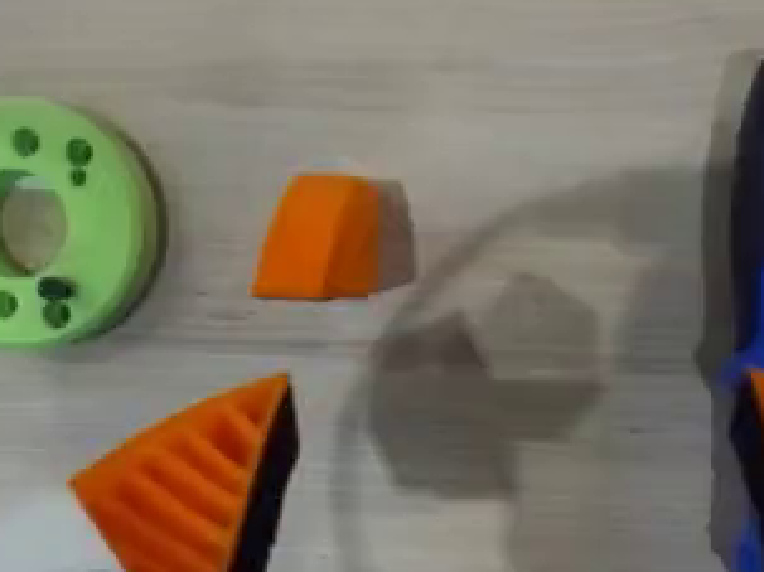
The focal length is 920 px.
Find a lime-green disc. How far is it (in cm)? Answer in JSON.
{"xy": [11, 139], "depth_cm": 32.0}
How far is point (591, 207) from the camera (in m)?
0.336
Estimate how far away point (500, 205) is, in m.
0.337
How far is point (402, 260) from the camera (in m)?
0.340
